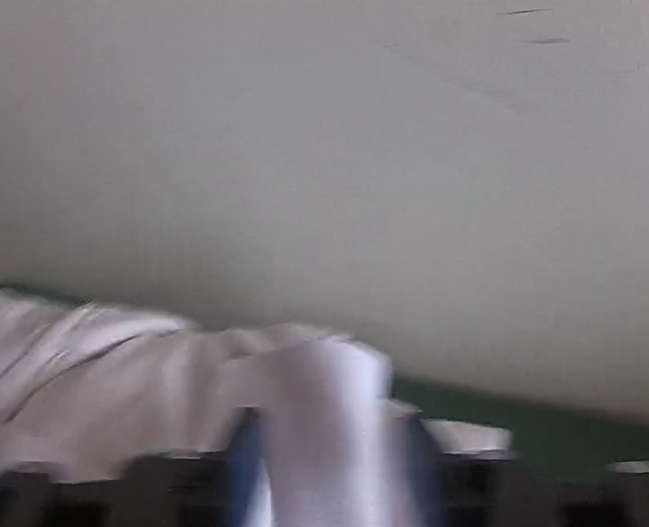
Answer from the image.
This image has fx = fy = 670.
The spot at (7, 226) and the spot at (562, 171): which of them is farther from the lens?

The spot at (7, 226).

Not the pixel distance, the real one: how far is the spot at (493, 29) from the spot at (204, 298)?

Around 0.270m.

Checking: how far is the spot at (607, 302) from my camera right now?

Around 0.332m.

closer to camera: the spot at (493, 29) or the spot at (4, 24)?

The spot at (493, 29).

Which would the camera see as farther away: the spot at (602, 122) or the spot at (204, 298)?

The spot at (204, 298).

